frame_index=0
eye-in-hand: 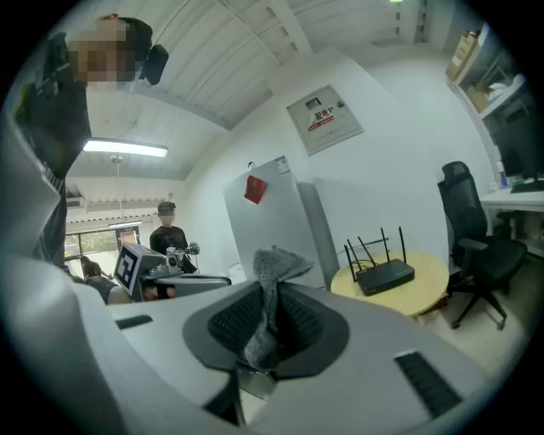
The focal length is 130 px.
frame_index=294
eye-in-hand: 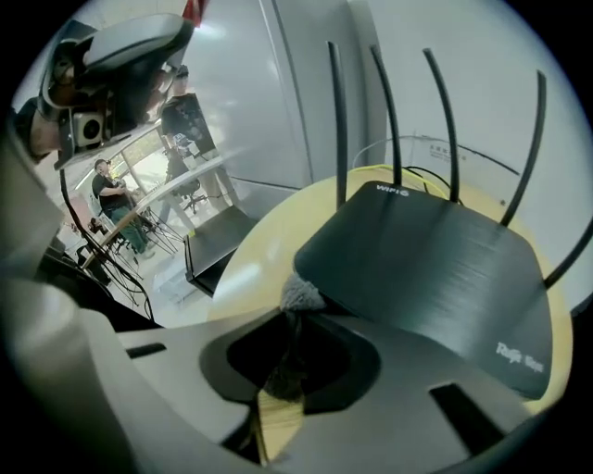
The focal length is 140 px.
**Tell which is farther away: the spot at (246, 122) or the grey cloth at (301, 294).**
Comparing the grey cloth at (301, 294) and the spot at (246, 122), the more distant object is the spot at (246, 122).

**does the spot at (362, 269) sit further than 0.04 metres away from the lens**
Yes

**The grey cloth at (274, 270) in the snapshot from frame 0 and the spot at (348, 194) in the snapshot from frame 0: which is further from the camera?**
Of the two, the grey cloth at (274, 270) in the snapshot from frame 0 and the spot at (348, 194) in the snapshot from frame 0, the farther is the spot at (348, 194) in the snapshot from frame 0.

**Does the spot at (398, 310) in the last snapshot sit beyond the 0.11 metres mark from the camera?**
No

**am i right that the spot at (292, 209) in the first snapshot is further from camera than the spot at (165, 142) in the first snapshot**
No

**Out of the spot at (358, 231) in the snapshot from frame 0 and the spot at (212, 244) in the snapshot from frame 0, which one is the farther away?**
In terms of distance to the camera, between the spot at (358, 231) in the snapshot from frame 0 and the spot at (212, 244) in the snapshot from frame 0 the larger belongs to the spot at (212, 244) in the snapshot from frame 0.

